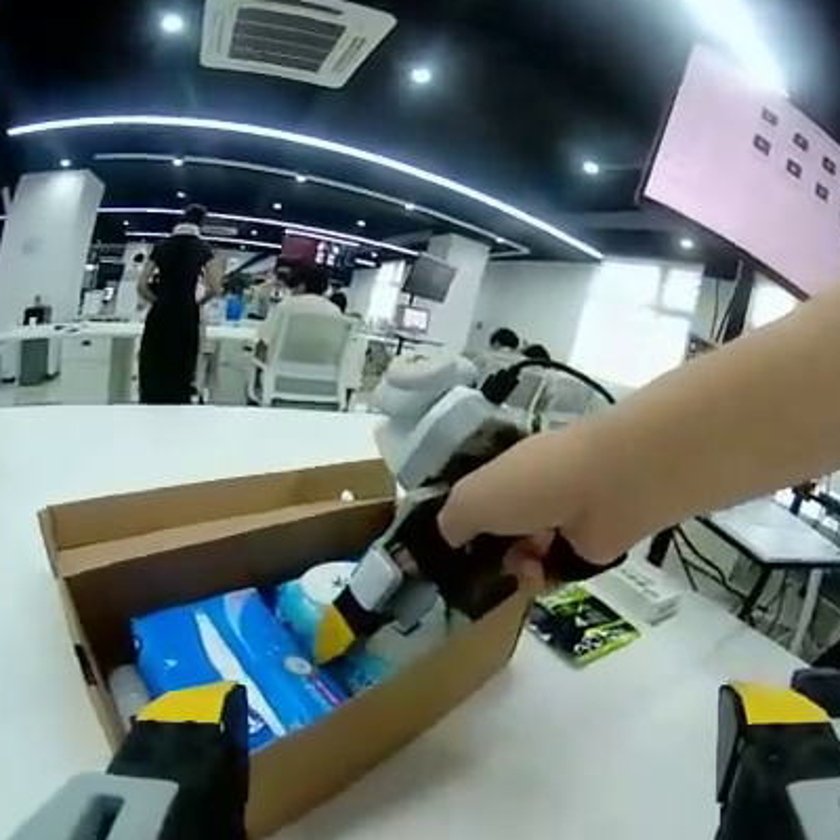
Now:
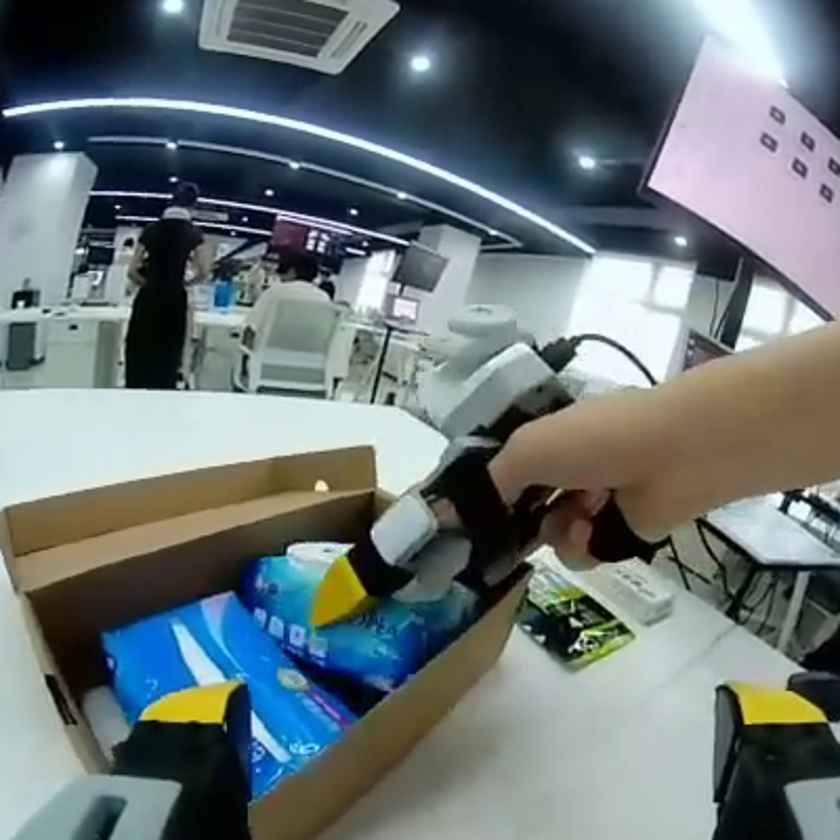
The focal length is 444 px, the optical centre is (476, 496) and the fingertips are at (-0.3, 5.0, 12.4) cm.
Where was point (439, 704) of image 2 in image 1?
[446, 693]
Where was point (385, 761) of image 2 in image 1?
[391, 743]
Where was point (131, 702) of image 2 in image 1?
[152, 679]
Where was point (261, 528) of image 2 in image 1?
[279, 530]
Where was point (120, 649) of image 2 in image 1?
[146, 633]
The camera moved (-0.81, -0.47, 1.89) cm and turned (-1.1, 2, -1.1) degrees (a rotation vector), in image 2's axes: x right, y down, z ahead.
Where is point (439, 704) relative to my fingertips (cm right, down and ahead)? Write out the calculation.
Same point in image 1: (446, 693)
Lens distortion: too large to triangulate
Estimated depth ≈ 24.5 cm
Right of the camera ≈ -2.2 cm
Down from the camera ≈ 12.5 cm
From the fingertips = (right, down, depth) - fingertips = (-2.2, 12.5, 24.5) - (-0.3, 5.0, 12.4) = (-1.9, 7.5, 12.1) cm
Between the fingers? no
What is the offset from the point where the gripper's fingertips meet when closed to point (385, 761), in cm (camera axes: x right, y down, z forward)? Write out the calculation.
Same point in image 1: (391, 743)
Lens distortion: too large to triangulate
Estimated depth ≈ 20.3 cm
Right of the camera ≈ -4.9 cm
Down from the camera ≈ 14.2 cm
From the fingertips = (right, down, depth) - fingertips = (-4.9, 14.2, 20.3) - (-0.3, 5.0, 12.4) = (-4.6, 9.2, 7.9) cm
Between the fingers? no
